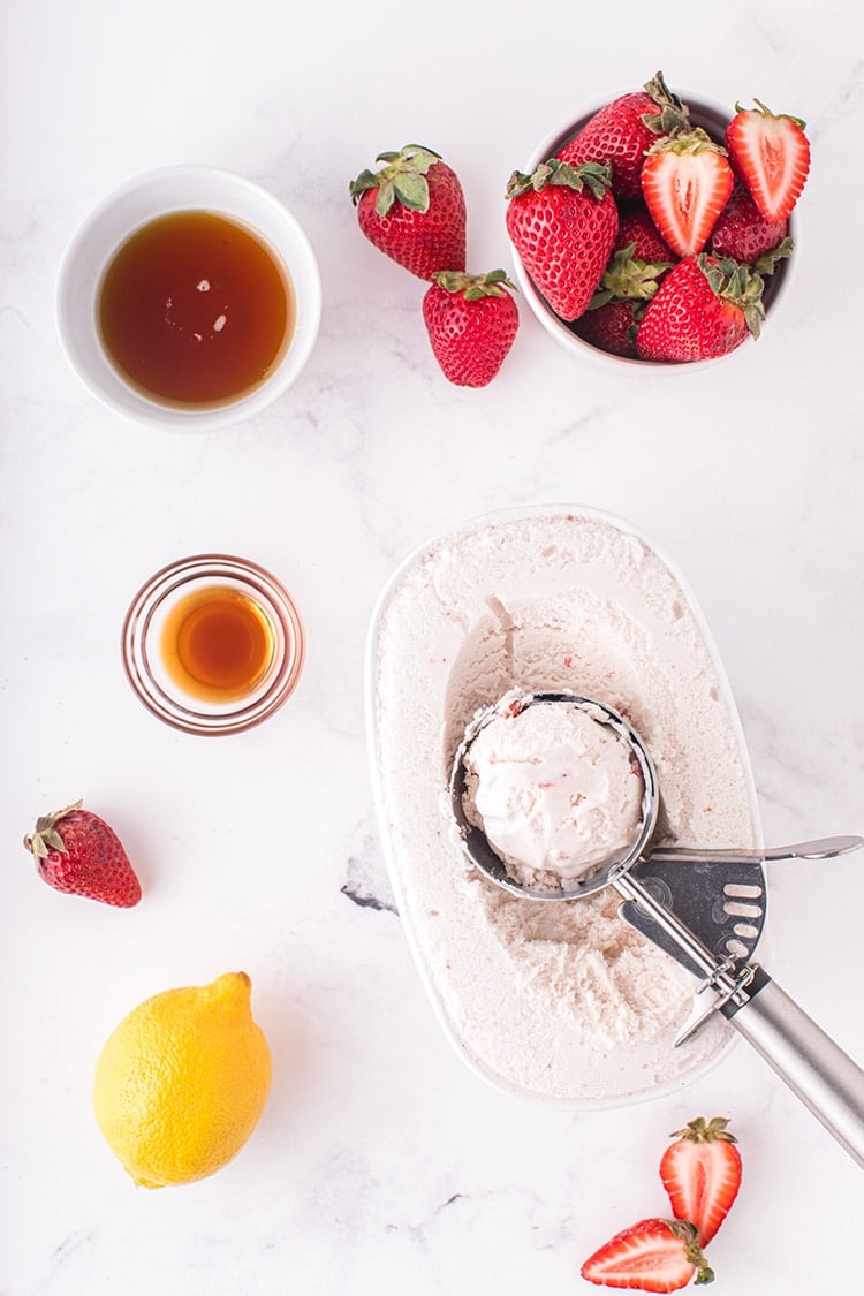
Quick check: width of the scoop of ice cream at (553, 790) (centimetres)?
6.0 cm
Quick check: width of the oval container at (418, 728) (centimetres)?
12.6 cm
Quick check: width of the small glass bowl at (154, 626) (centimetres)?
6.8 cm
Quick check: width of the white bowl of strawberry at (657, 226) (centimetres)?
11.0 cm
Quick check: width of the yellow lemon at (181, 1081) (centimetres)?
6.1 cm
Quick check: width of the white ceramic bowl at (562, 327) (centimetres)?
10.2 cm
